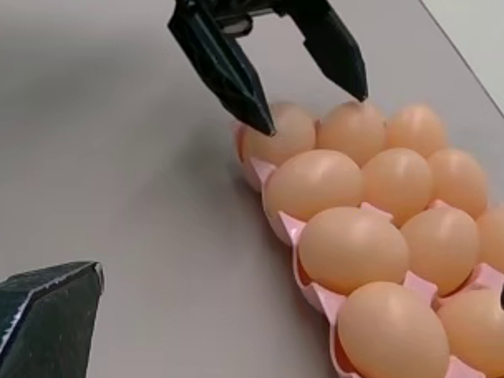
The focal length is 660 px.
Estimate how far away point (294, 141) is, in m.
0.350
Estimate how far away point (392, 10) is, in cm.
61.0
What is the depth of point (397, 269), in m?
0.285
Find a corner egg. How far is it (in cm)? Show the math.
Position in the image: (352, 249)
Edge pixels: (300, 260), (402, 237)
Size in pixels = √((402 − 300)² + (260 − 237)²) = 105 px
True size ≈ 4.6 cm
Depth = focal length × true size ÷ size in pixels = 660 × 4.6 ÷ 105 = 28.9 cm
